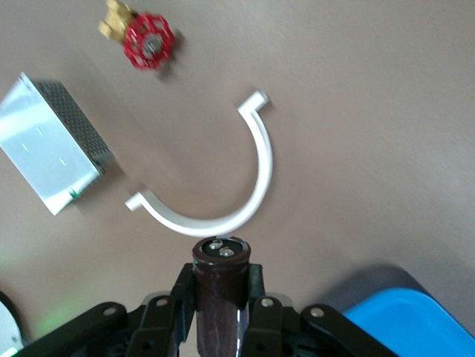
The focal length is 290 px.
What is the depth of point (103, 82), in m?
0.323
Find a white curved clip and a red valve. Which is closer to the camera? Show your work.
White curved clip: at (183, 224), depth ≈ 32.3 cm
Red valve: at (149, 41), depth ≈ 26.0 cm
Depths: 26.0 < 32.3
Closer to the camera: red valve
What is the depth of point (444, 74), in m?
0.238
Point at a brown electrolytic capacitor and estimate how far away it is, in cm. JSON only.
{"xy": [220, 256], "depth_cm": 14.6}
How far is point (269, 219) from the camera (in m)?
0.316
